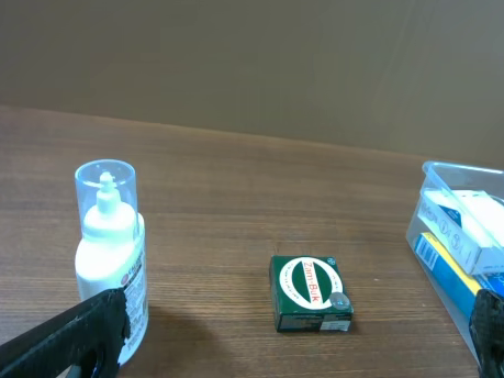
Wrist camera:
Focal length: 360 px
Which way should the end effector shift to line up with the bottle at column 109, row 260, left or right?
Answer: Pretty sure it's left.
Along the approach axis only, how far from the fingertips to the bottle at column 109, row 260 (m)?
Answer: Approx. 0.084 meters.
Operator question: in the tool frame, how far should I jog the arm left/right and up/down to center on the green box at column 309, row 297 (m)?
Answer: It's 0.005 meters to the right and 0.142 meters down.
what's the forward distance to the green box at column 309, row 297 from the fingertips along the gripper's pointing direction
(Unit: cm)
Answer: Close to 15.0 centimeters.
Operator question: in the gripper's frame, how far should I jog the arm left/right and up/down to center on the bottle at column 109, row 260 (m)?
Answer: In the gripper's frame, pointing the fingers straight at the bottle at column 109, row 260 calls for a shift of 0.105 meters to the left and 0.052 meters down.
